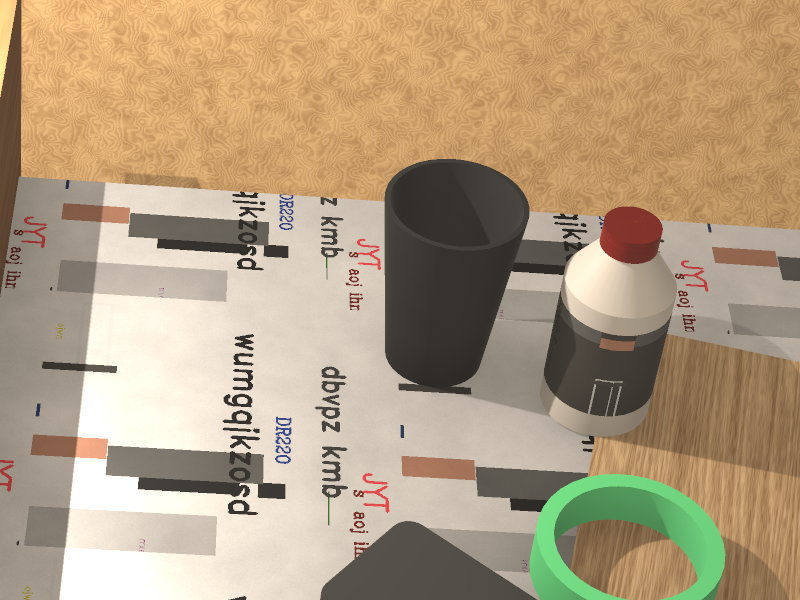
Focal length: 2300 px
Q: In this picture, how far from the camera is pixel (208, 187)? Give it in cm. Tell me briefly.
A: The image puts pixel (208, 187) at a depth of 157 cm.
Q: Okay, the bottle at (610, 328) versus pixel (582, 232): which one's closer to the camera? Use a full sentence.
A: The nearer to the camera, of the bottle at (610, 328) and pixel (582, 232), is the bottle at (610, 328).
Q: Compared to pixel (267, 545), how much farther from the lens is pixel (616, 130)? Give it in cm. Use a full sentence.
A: Subtracting the depth of pixel (267, 545) from that of pixel (616, 130) gives 42 cm.
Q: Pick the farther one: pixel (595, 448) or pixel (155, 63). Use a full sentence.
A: Out of pixel (595, 448) and pixel (155, 63), the one further from the camera is pixel (155, 63).
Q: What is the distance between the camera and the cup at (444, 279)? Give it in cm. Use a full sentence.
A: The image puts the cup at (444, 279) at a depth of 117 cm.
